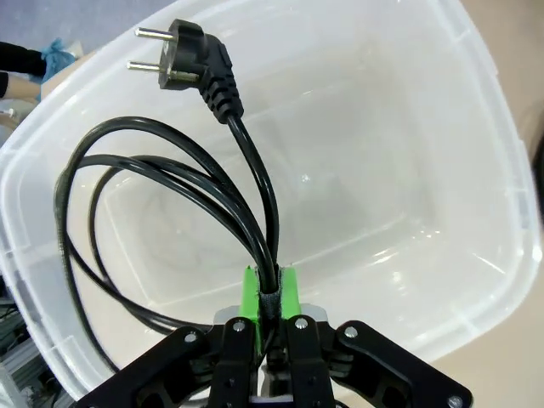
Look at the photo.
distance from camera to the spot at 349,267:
23.9 centimetres
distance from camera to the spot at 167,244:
25.9 centimetres
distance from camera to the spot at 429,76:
15.2 centimetres
